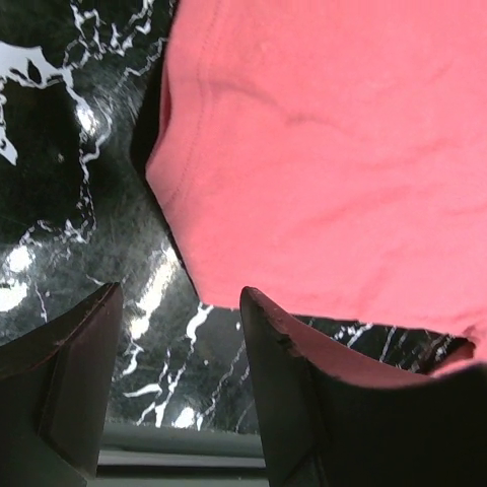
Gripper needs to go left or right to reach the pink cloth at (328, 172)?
Confirmed: right.
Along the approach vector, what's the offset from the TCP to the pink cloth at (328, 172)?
Roughly 9.3 cm.
